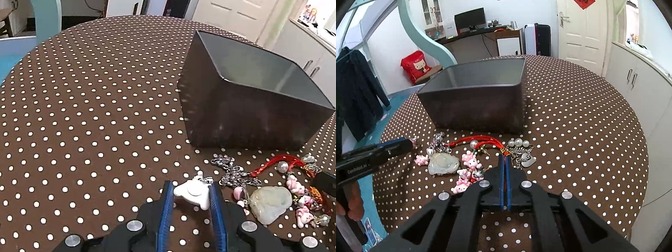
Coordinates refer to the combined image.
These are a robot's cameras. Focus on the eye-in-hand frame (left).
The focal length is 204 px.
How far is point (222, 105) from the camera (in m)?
0.14
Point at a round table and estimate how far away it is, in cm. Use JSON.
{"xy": [75, 122], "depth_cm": 14.8}
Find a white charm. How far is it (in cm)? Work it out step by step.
Location: (193, 195)
Endpoints: (186, 181), (200, 208)
Apparent size = sqrt((200 - 186)^2 + (208 - 181)^2) = 30 px
Real size ≈ 1.9 cm
Distance = focal length * real size / apparent size = 204 * 1.9 / 30 = 12.9 cm
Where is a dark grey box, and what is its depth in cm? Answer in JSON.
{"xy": [254, 102], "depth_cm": 14.4}
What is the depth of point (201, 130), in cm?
16.1
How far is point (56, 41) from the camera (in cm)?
21.9
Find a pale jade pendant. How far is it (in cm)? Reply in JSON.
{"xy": [269, 203], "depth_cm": 14.6}
